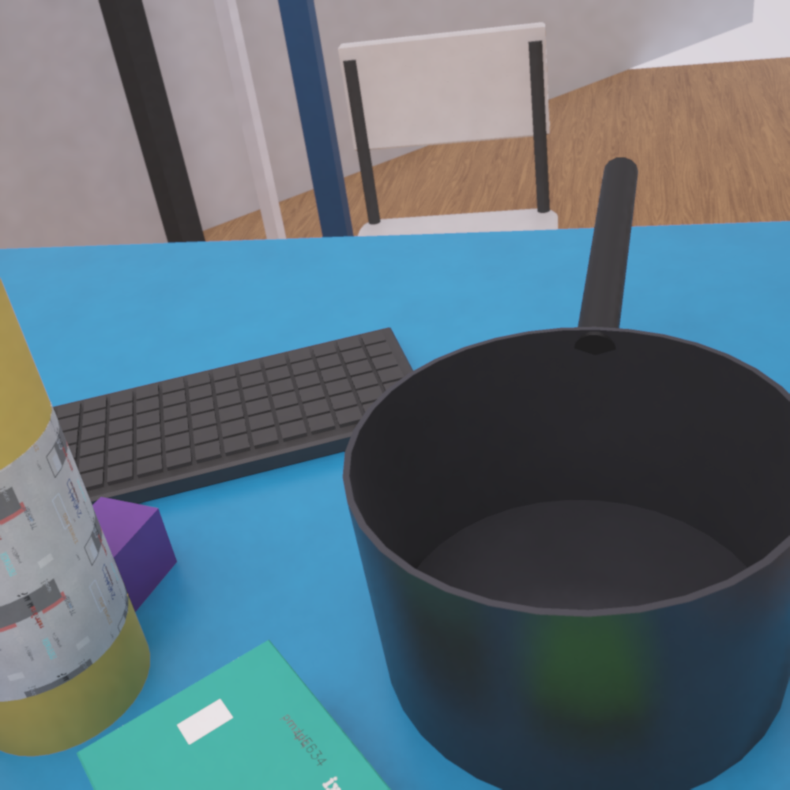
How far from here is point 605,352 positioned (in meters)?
0.482

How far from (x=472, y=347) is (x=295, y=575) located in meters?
0.164

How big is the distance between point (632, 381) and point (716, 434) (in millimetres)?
50

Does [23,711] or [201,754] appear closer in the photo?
[201,754]

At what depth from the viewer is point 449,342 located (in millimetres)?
716

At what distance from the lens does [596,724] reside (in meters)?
0.351

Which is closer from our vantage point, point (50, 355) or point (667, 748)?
point (667, 748)

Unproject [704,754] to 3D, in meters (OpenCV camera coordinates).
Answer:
(0.124, 0.144, 0.373)

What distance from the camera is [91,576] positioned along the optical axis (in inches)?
16.65

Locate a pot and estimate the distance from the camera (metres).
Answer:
(581, 522), 0.521 metres

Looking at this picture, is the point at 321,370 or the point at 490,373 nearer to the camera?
the point at 490,373

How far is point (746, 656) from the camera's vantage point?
0.351m

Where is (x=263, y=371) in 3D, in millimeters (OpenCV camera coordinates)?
(-97, -17, 688)

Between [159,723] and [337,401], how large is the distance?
29.1cm

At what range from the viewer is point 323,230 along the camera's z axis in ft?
8.624

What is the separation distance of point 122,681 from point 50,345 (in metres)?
0.427

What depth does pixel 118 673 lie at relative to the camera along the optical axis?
0.448m

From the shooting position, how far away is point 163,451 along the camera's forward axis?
61.8cm
